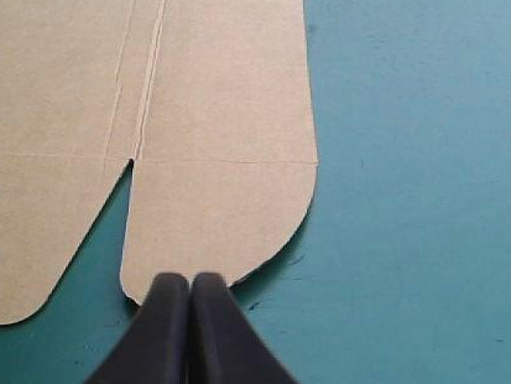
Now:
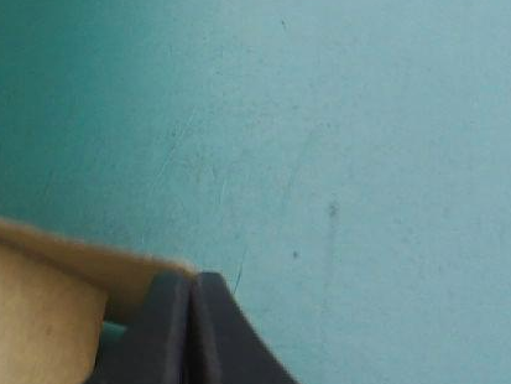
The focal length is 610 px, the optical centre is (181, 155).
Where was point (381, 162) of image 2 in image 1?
[353, 1]
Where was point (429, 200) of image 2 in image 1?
[398, 23]
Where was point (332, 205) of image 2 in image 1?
[307, 24]
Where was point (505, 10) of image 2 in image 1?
out of view
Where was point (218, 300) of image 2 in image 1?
on the gripper
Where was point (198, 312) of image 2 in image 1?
on the gripper
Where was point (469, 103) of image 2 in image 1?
out of view
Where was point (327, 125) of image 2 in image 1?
out of view
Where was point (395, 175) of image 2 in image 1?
[366, 8]
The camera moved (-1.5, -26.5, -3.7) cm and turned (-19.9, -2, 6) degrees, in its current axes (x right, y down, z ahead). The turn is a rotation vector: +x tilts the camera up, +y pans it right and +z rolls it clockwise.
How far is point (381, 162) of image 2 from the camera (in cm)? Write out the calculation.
Same point in image 1: (353, 1)
Lens distortion: small
With the camera's turn undone = (353, 1) rotated by (19.9, 2, -6) degrees = (376, -284)
Shift in y = -284 - 162 = -446 px
Pixels from centre = -284 - 155 = -439 px
Depth = (focal length * move down - pixels from centre * move ahead) / shift = (610 * (-26.5) - (-439) * (-3.7)) / (-446) = (-16165 - 1624.3) / (-446) = -17789.3 / (-446) = 39.9 cm
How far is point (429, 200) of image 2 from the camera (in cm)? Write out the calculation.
Same point in image 1: (398, 23)
Lens distortion: small
With the camera's turn undone = (398, 23) rotated by (19.9, 2, -6) degrees = (430, -261)
Shift in y = -261 - 200 = -461 px
Pixels from centre = -261 - 155 = -416 px
Depth = (focal length * move down - pixels from centre * move ahead) / shift = (610 * (-26.5) - (-416) * (-3.7)) / (-461) = (-16165 - 1539.2) / (-461) = -17704.2 / (-461) = 38.4 cm
